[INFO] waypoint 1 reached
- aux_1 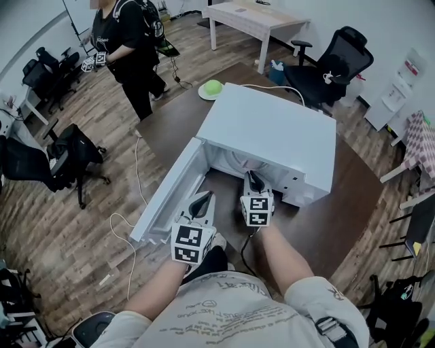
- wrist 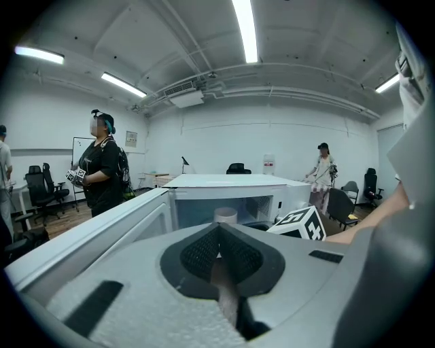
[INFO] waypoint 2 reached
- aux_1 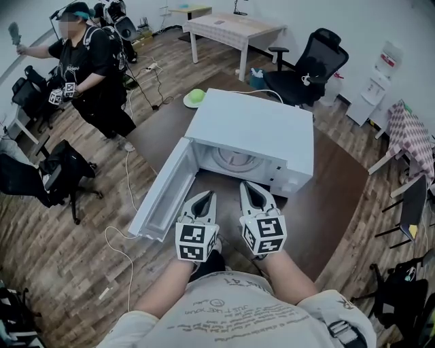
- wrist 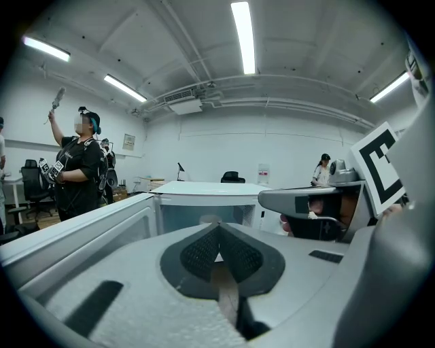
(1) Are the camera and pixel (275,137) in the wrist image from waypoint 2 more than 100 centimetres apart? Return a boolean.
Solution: True
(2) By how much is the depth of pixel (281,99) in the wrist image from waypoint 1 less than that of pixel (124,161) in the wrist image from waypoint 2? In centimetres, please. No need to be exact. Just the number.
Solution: 65
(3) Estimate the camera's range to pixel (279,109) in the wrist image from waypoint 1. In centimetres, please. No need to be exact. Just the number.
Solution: 218
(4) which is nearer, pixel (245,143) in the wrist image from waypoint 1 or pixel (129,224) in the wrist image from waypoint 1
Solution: pixel (129,224) in the wrist image from waypoint 1
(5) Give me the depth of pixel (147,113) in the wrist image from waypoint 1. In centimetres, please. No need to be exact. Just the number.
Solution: 326
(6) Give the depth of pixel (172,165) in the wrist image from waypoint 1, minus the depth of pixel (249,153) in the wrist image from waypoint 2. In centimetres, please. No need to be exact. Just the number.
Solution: 65
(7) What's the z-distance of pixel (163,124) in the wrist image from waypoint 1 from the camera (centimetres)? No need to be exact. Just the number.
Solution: 324
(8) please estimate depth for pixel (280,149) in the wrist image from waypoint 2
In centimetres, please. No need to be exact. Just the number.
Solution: 234
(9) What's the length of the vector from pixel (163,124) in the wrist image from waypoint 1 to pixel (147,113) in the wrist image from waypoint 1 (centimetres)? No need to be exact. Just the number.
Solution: 104
